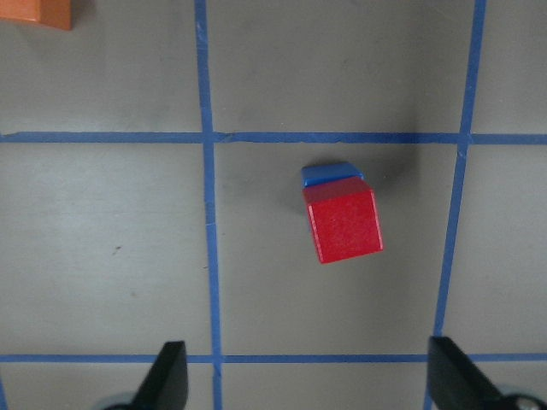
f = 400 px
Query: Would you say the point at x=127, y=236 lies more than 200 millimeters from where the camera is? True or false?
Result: true
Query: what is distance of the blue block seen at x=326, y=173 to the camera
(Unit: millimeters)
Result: 341 millimeters
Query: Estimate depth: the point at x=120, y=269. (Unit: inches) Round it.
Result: 16 inches
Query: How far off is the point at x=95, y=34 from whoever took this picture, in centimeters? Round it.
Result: 34 centimeters
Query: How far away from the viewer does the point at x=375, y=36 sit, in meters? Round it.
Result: 0.34 meters
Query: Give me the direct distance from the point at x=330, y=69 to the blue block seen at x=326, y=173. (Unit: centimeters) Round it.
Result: 9 centimeters
